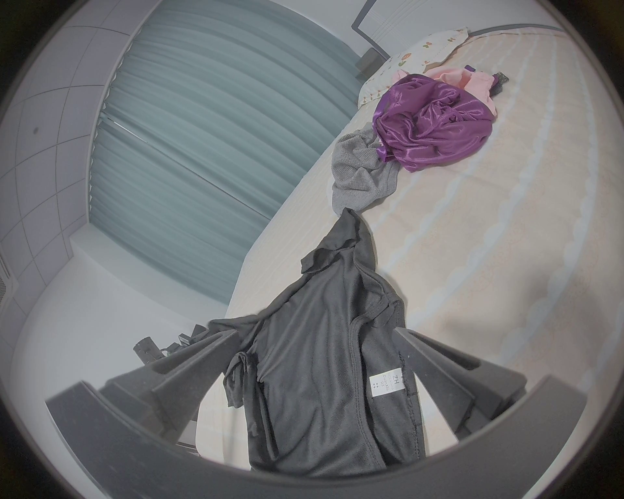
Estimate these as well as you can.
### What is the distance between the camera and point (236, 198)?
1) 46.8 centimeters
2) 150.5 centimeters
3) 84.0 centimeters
2

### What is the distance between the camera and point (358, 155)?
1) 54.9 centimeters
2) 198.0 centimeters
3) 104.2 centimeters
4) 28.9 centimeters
4

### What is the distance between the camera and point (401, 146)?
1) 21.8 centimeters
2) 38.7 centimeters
1

